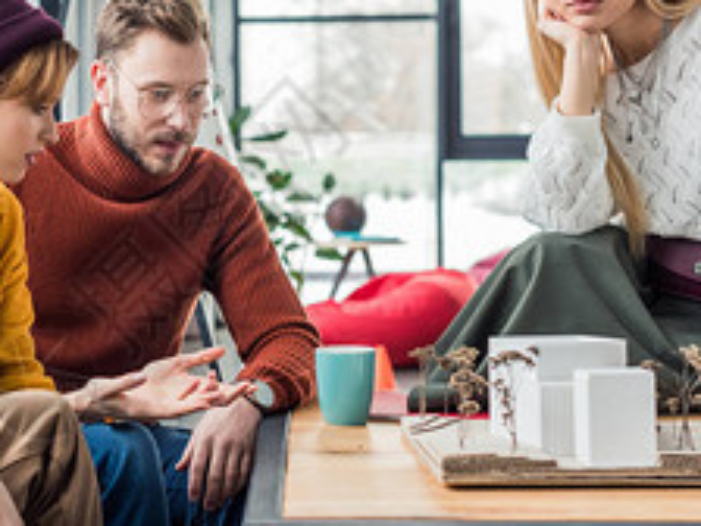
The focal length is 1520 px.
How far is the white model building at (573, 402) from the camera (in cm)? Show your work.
Edges: (489, 402), (656, 402)
Real size ≈ 16.8 cm
Apparent size = 656 - 489 = 167 px
Distance from the camera = focal length × real size / apparent size = 1520 × 16.8 / 167 = 152.9 cm
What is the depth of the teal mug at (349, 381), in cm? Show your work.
Edges: (345, 345), (345, 427)
Real size ≈ 9.7 cm
Apparent size = 427 - 345 = 82 px
Distance from the camera = focal length × real size / apparent size = 1520 × 9.7 / 82 = 179.8 cm
